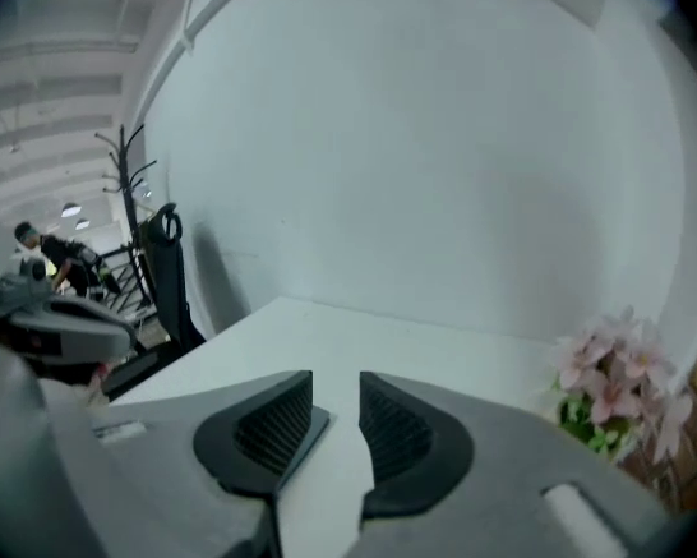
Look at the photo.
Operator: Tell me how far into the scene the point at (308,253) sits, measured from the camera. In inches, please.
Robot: approx. 22.0 inches
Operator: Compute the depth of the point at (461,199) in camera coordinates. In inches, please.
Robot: approx. 13.7 inches
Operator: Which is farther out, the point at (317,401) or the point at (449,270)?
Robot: the point at (449,270)
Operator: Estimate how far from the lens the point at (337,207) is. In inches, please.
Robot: approx. 18.5 inches
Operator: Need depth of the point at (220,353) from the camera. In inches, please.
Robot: approx. 15.2 inches
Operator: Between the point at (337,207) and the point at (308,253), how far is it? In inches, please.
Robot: approx. 6.6 inches
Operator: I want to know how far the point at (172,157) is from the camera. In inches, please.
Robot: approx. 30.1 inches
